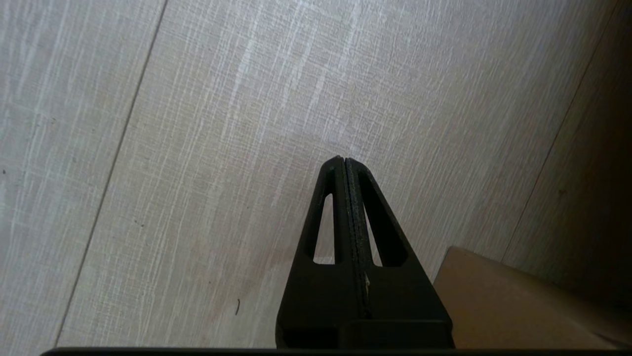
Query: Depth estimate for the spot at column 499, row 20, please. (Unit: m)
Result: About 0.155 m.
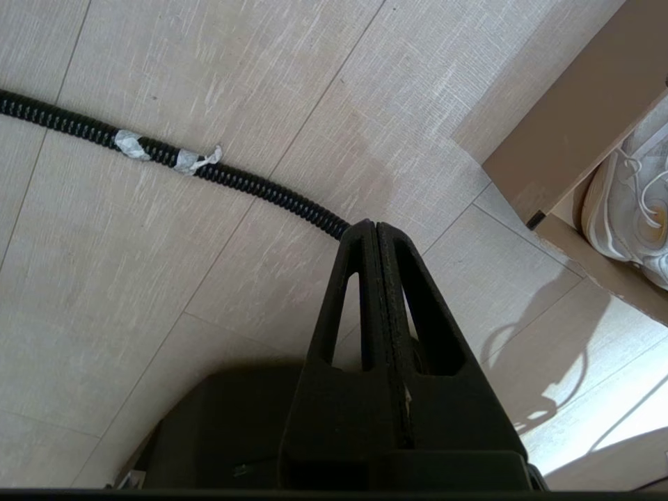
Query: Depth estimate for the spot at column 536, row 85, please. (Unit: m)
Result: About 0.434 m.
